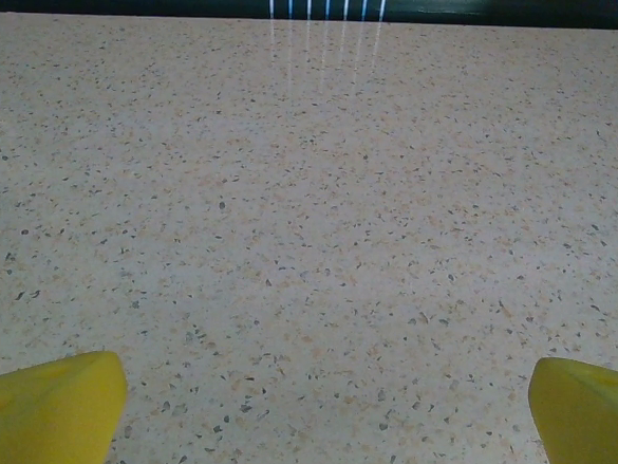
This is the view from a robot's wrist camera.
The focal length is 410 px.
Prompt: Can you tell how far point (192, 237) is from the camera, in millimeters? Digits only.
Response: 212

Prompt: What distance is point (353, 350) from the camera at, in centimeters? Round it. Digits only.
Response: 18

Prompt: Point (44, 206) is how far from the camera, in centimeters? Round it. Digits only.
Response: 22

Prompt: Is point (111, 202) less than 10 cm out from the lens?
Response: No.

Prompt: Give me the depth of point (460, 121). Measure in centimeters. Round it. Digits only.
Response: 29

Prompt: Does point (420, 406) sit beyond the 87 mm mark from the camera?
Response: Yes.

